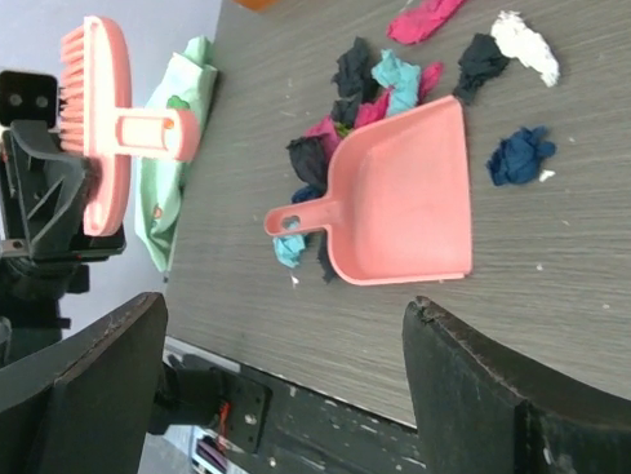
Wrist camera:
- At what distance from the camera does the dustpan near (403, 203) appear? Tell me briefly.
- From where the picture was taken, the dustpan near (403, 203) is about 47.8 cm away.
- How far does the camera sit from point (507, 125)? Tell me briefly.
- Along the camera's viewing axis, point (507, 125) is 41.5 cm out.
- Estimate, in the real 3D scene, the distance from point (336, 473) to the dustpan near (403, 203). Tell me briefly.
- The distance separating point (336, 473) and the dustpan near (403, 203) is roughly 23.7 cm.
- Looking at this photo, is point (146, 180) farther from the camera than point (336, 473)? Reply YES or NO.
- YES
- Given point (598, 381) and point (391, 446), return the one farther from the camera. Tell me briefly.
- As for point (598, 381) and point (391, 446), the farther away is point (391, 446).
